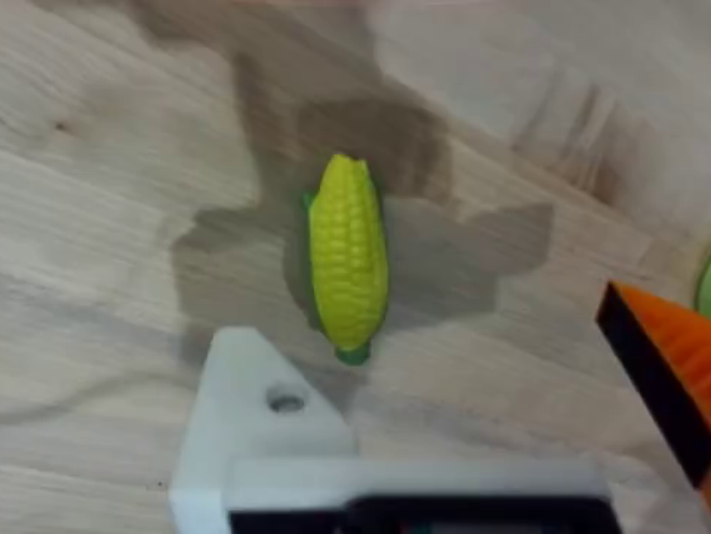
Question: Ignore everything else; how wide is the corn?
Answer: roughly 1.2 in

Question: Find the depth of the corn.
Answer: Looks like 8.6 in.

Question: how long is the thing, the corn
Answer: About 3.7 in, I think.

